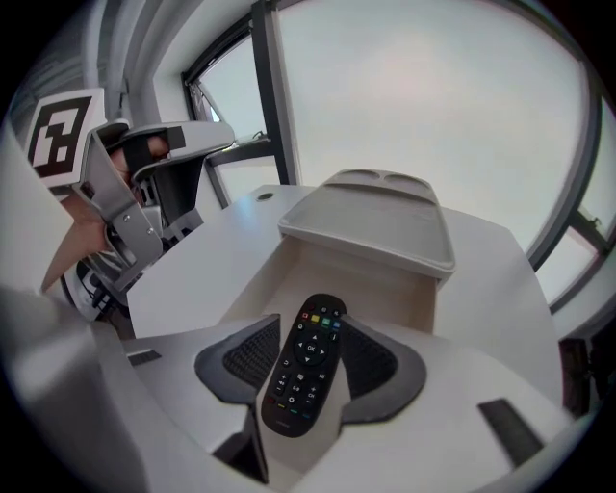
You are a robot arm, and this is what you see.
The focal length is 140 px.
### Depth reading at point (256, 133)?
around 40 in

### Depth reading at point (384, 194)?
around 8 in

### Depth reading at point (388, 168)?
around 24 in

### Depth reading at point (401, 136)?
around 19 in

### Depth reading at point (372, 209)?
around 7 in

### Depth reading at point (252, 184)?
around 43 in

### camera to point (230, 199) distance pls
around 54 in

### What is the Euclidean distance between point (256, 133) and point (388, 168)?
around 43 in

